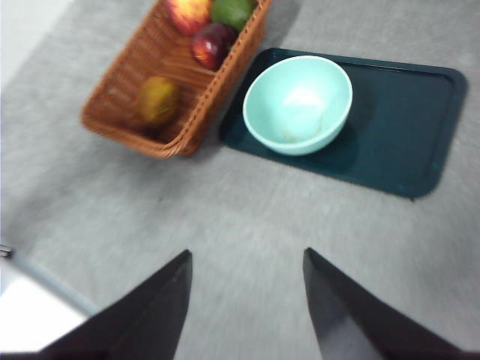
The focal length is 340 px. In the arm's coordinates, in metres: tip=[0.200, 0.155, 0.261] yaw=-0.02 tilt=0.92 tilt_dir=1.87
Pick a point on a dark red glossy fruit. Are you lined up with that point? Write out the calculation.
Dark red glossy fruit: pixel (211, 44)
Going straight down, the gripper lands at: (340, 322)
Gap right in the picture ≈ -0.116 m
Gap up in the picture ≈ 0.334 m
Picture right, in the arm's axes = (cos(yaw), sin(yaw)) = (cos(-0.02), sin(-0.02)) = (1.000, -0.020)
Picture up, in the arm's axes = (-sin(yaw), cos(yaw)) = (0.020, 1.000)
Move = gap right · picture right + gap up · picture up = -0.116 · (1.000, -0.020) + 0.334 · (0.020, 1.000) = (-0.109, 0.336) m
New position = tip + move = (0.200, 0.155) + (-0.109, 0.336) = (0.091, 0.491) m
Distance to move = √((-0.109)² + 0.336²) = 0.353 m
Lined up (within 0.02 m)? 0.353 ≥ 0.02, so no
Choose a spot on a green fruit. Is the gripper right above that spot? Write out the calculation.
Green fruit: pixel (234, 11)
Going straight down, the gripper lands at: (340, 322)
Gap right in the picture ≈ -0.086 m
Gap up in the picture ≈ 0.386 m
Picture right, in the arm's axes = (cos(yaw), sin(yaw)) = (cos(-0.02), sin(-0.02)) = (1.000, -0.020)
Picture up, in the arm's axes = (-sin(yaw), cos(yaw)) = (0.020, 1.000)
Move = gap right · picture right + gap up · picture up = -0.086 · (1.000, -0.020) + 0.386 · (0.020, 1.000) = (-0.078, 0.388) m
New position = tip + move = (0.200, 0.155) + (-0.078, 0.388) = (0.122, 0.543) m
Distance to move = √((-0.078)² + 0.388²) = 0.396 m
Lined up (within 0.02 m)? 0.396 ≥ 0.02, so no
